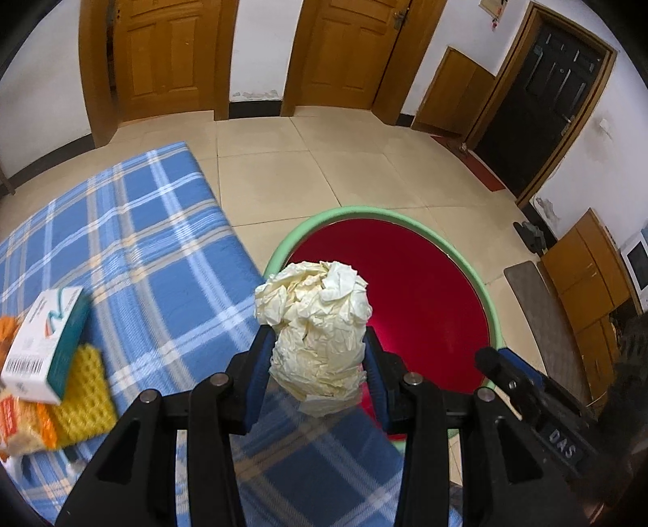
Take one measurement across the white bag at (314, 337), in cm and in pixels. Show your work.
Real span ≈ 4.0 cm
Endpoints: (275, 345), (365, 329)
Apparent span = √((365 - 275)² + (345 - 329)²) = 91 px
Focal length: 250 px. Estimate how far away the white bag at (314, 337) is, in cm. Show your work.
Depth = focal length · real span / apparent span = 250 · 4.0 / 91 = 11.0 cm
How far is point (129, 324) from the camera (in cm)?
12.9
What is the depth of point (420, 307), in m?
0.340
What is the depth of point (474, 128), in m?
1.899
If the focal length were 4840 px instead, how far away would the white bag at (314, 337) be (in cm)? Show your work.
Depth = focal length · real span / apparent span = 4840 · 4.0 / 91 = 212.7 cm
